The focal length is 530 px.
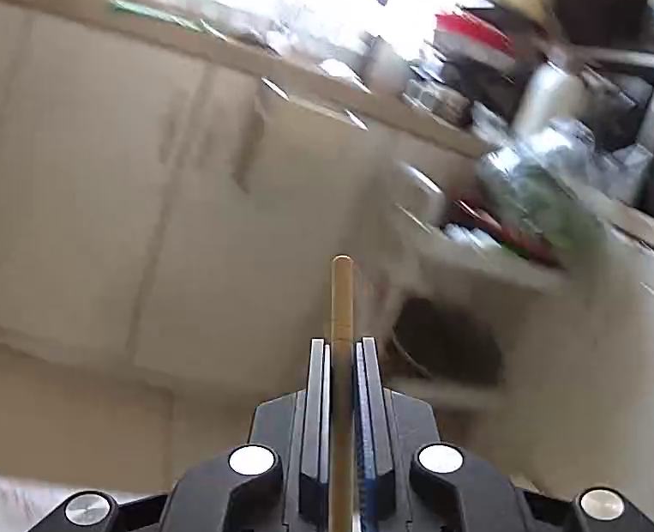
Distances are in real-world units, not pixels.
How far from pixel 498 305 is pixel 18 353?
1090 millimetres

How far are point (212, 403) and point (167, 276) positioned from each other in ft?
1.12

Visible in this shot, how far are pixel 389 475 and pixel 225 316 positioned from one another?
103.1cm

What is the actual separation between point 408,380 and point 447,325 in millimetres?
176

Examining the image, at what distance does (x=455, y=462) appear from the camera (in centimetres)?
7.6

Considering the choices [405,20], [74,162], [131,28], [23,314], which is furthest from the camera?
[405,20]

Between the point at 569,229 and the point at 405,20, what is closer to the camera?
the point at 569,229

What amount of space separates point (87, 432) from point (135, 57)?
724 millimetres

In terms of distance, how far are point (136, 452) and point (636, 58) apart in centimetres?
142.9

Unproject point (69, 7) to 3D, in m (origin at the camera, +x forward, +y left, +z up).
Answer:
(0.772, 0.462, 0.448)

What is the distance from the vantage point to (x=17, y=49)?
0.78m

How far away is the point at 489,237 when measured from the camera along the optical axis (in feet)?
2.82

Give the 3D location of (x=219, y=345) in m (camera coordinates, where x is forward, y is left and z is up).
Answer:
(1.109, 0.229, -0.171)

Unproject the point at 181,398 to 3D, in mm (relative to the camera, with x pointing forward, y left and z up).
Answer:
(1160, 334, -308)

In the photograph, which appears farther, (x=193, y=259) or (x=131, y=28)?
(x=193, y=259)

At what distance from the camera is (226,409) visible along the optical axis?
1191mm

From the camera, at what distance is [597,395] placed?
32.80 inches

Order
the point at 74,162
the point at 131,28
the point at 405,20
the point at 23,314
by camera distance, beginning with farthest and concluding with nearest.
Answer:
the point at 405,20, the point at 23,314, the point at 74,162, the point at 131,28

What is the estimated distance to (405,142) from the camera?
1.01 metres

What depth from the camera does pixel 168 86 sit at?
874 mm

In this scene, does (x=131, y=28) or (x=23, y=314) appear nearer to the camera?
(x=131, y=28)

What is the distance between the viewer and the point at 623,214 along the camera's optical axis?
2.798 ft

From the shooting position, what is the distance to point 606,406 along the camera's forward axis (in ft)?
2.66
